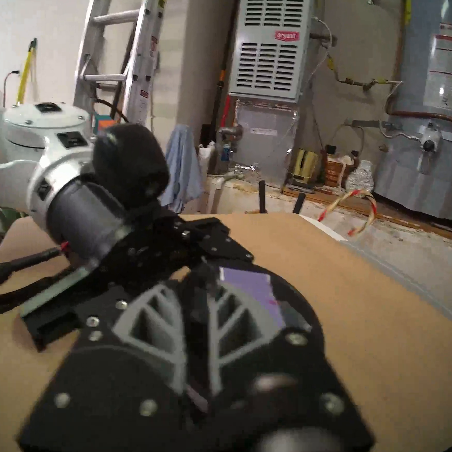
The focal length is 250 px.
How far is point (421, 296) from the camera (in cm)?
25.6
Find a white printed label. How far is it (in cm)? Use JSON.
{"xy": [255, 130], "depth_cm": 142.5}
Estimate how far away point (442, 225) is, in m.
1.082
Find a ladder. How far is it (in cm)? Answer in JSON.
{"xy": [142, 62], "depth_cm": 107.8}
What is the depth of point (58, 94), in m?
1.813
